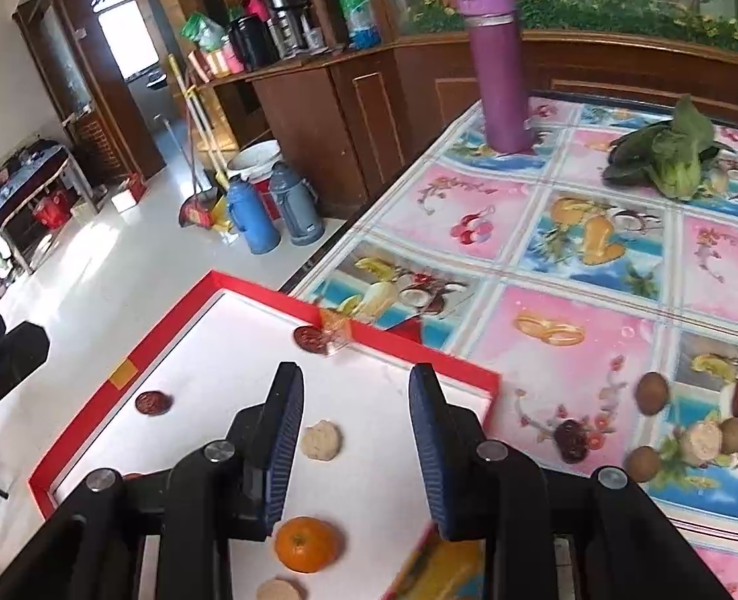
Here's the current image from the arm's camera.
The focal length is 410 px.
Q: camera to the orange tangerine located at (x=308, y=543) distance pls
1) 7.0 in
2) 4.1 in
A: 1
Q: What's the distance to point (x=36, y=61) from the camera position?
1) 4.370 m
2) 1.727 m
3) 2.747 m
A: 3
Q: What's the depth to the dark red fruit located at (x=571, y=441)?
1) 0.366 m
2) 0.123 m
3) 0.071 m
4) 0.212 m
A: 4
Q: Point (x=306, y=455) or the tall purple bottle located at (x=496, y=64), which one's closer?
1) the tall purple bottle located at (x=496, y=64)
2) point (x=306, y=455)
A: 2
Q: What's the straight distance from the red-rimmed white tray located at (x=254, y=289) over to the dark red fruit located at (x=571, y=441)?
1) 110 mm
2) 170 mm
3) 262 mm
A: 3
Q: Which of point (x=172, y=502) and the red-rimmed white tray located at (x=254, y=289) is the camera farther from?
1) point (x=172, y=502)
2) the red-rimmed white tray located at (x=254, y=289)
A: 2
